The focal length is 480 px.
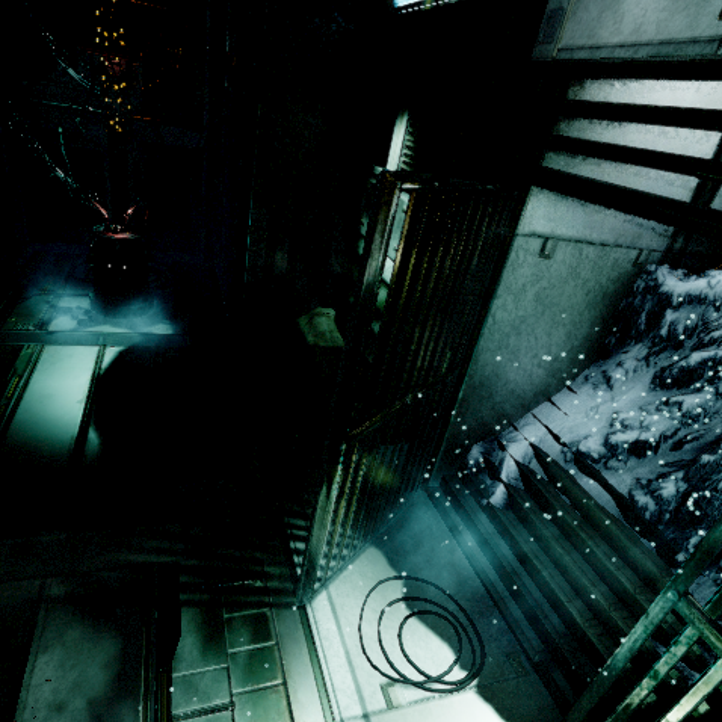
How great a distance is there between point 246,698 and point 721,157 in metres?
5.26

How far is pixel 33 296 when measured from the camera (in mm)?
7272

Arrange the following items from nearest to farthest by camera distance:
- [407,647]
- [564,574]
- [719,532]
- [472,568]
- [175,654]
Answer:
1. [719,532]
2. [175,654]
3. [407,647]
4. [564,574]
5. [472,568]

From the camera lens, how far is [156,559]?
3.57 m

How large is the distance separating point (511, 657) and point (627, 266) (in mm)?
3298

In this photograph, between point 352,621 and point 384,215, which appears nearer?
point 384,215

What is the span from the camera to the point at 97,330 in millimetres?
6850

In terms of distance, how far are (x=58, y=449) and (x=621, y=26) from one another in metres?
5.17

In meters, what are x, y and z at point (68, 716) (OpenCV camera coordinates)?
(-1.65, 2.01, 2.55)

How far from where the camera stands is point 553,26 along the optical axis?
301 centimetres

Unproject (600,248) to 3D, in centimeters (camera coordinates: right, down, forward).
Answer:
(196, -91, 411)

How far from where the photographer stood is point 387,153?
5.51 meters

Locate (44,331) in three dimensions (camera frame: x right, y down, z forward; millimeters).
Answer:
(-4196, -379, 6234)

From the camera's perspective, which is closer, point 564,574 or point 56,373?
point 564,574

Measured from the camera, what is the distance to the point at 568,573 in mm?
3733

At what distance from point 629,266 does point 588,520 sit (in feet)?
7.15

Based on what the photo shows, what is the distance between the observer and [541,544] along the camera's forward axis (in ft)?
13.1

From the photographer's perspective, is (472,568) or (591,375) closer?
(472,568)

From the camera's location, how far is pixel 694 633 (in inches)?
87.0

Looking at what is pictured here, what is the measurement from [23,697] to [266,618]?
57.7 inches

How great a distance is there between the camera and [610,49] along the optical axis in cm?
263

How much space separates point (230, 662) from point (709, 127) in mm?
3877

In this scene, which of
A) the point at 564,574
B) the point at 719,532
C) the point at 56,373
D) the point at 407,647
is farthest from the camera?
the point at 56,373
